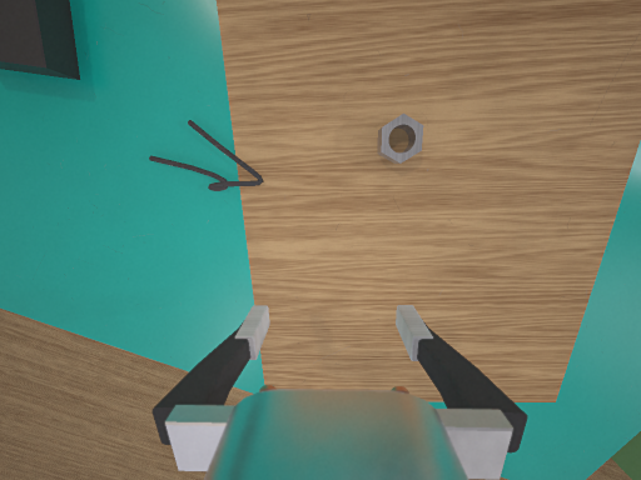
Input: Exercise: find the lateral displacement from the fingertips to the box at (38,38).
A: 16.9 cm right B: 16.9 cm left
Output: B
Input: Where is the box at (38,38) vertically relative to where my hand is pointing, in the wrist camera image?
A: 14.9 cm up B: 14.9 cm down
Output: A
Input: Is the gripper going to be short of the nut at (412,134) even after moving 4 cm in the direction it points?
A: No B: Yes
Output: B
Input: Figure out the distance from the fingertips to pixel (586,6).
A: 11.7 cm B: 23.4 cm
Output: B
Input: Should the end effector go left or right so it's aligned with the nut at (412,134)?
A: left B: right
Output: B
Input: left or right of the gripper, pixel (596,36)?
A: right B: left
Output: A
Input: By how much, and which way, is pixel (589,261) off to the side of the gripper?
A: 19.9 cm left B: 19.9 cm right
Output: B
